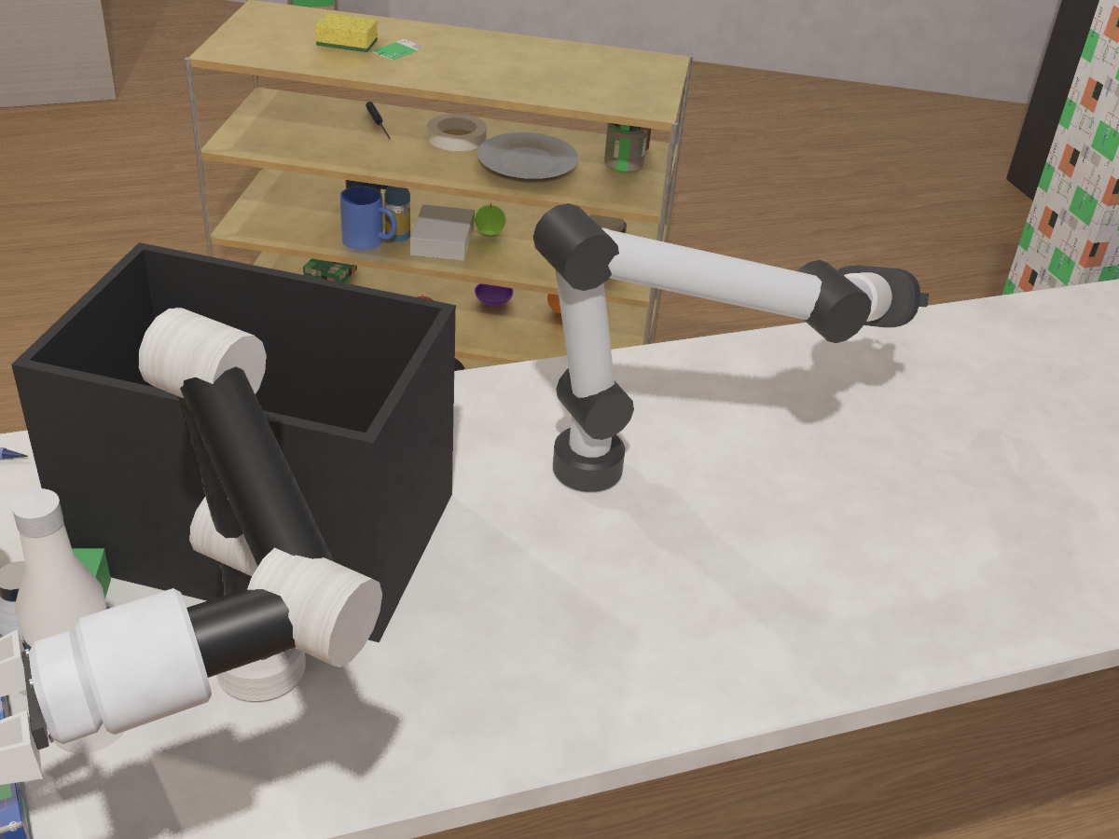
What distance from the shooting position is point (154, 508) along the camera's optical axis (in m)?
1.06

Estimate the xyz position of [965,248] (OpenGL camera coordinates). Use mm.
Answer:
(1071, 451, -3370)

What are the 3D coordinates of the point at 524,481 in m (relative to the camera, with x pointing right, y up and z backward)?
(-0.035, -0.061, -1.267)

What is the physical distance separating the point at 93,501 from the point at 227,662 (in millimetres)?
411

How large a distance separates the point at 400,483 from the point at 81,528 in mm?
286

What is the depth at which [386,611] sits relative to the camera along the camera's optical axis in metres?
1.09

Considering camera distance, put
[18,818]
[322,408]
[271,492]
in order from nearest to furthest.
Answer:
[271,492]
[18,818]
[322,408]

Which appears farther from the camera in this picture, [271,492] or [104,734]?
[104,734]

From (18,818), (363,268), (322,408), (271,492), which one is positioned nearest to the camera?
(271,492)

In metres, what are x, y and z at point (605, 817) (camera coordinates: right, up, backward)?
(0.069, -0.598, -1.922)

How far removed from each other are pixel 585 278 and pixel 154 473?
1.283 feet

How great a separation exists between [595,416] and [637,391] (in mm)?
205

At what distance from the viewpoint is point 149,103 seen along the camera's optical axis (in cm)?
372.4

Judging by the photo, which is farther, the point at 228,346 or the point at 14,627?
the point at 14,627

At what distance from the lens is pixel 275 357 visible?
1.18 m

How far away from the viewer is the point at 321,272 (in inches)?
104.91

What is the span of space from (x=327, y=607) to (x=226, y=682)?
1.135 ft

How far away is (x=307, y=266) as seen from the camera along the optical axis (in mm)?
2674

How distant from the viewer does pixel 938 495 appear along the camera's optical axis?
4.240 ft

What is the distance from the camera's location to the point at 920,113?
4.04 meters

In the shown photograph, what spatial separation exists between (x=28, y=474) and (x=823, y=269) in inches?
30.56

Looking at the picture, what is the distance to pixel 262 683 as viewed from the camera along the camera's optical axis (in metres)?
1.02

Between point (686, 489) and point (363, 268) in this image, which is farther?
point (363, 268)
